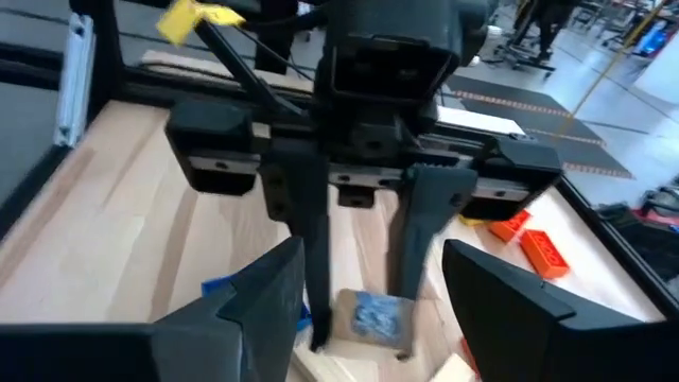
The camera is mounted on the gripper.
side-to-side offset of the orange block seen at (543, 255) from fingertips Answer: Something like 240 mm right.
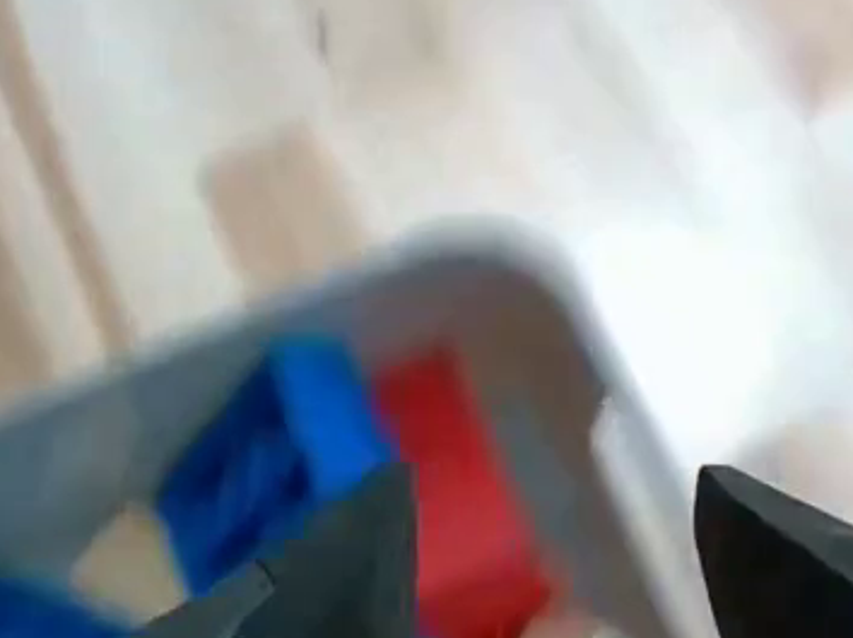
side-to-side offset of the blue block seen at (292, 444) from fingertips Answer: Something like 49 mm left.
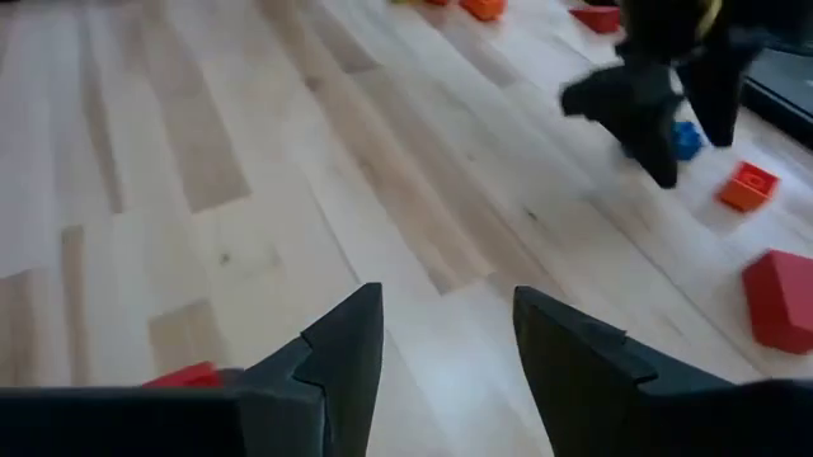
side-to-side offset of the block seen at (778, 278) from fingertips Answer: Something like 232 mm right.
